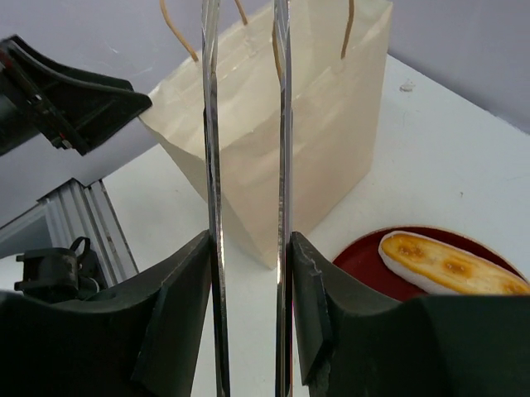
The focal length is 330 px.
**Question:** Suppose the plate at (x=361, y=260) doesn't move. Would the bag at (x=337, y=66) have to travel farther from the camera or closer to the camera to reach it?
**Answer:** farther

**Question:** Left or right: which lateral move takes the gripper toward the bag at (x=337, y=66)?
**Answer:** right

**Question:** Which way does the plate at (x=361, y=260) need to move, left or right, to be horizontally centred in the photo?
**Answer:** left

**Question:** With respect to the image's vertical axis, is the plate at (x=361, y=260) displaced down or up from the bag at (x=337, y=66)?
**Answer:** down

